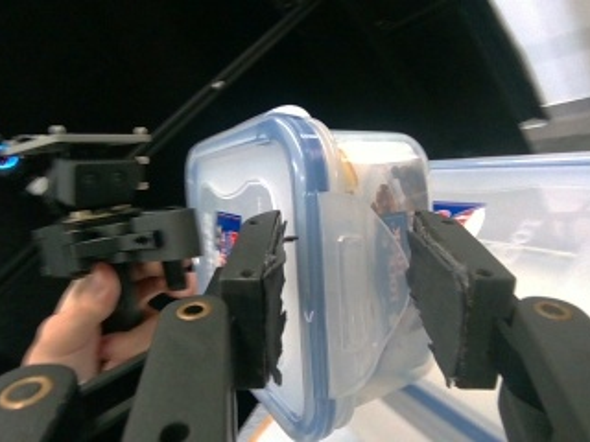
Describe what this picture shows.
Black gripper jaws are around a clear plastic container with a blue-edged lid, while a hand holds a black device on the left and another clear container sits on the right.
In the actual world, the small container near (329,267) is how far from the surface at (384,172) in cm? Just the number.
3.1
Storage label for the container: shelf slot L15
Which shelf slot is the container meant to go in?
The container is meant to go in shelf slot L15.
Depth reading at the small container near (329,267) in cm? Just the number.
9.4
